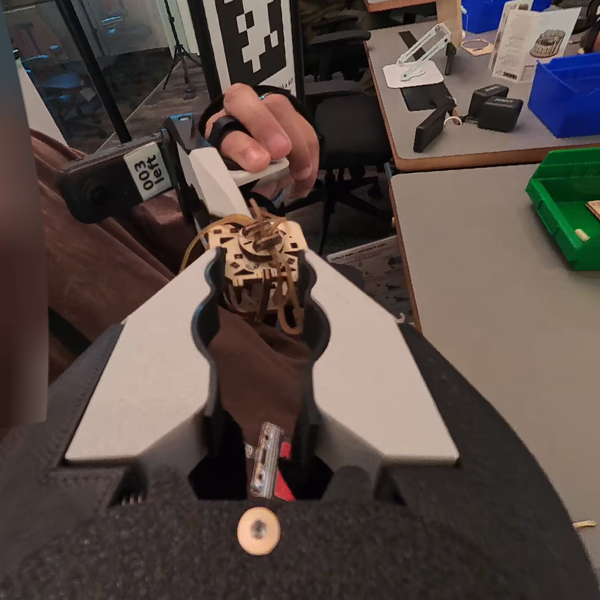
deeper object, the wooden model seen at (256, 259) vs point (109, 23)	Point (109, 23)
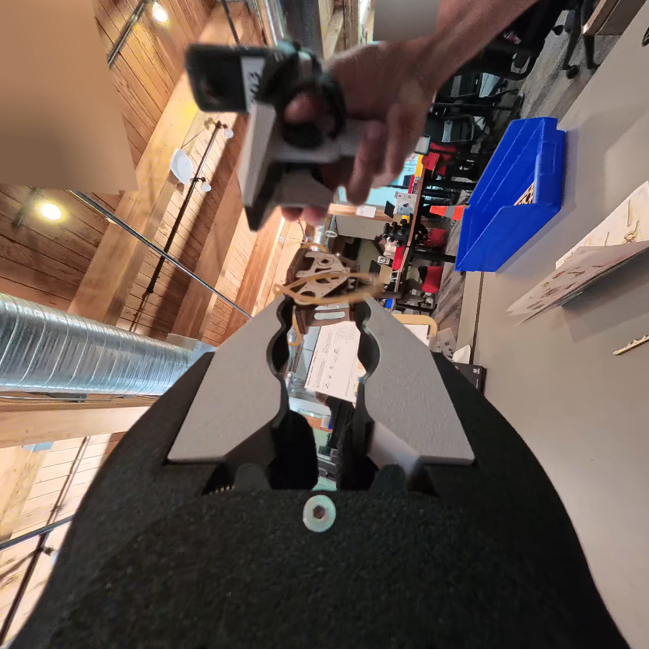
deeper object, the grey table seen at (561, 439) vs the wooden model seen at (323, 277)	The grey table
